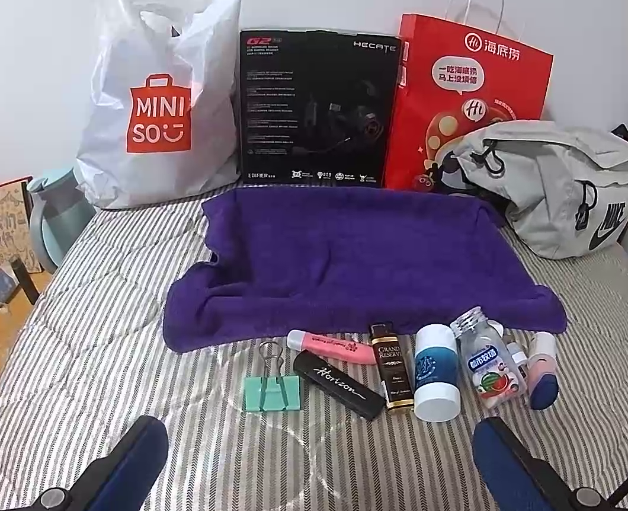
Q1. How far does the surface at (x=230, y=184) lie from the point of view of this shot? I need it in cm. Return JSON.
A1. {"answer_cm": 54.5}

Q2. I'd like to know the distance between the surface at (x=310, y=130) and the surface at (x=202, y=137). I need it in cm. Return JSON.
A2. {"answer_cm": 14.8}

Q3. Estimate the camera's range to the surface at (x=202, y=137). I need it in cm. Return JSON.
A3. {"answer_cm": 44.8}

Q4. The surface at (x=372, y=412) — depth? I need it in cm. Return JSON.
A4. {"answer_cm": 24.7}

Q5. Let me know the depth of the surface at (x=310, y=130). I need it in cm. Return JSON.
A5. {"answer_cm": 49.6}

Q6. Quick one: depth of the surface at (x=369, y=378)? I need it in cm. Return JSON.
A6. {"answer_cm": 28.2}

Q7. What is the distance between the camera and the surface at (x=157, y=257)? I need it in cm. Return JSON.
A7. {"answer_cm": 40.3}

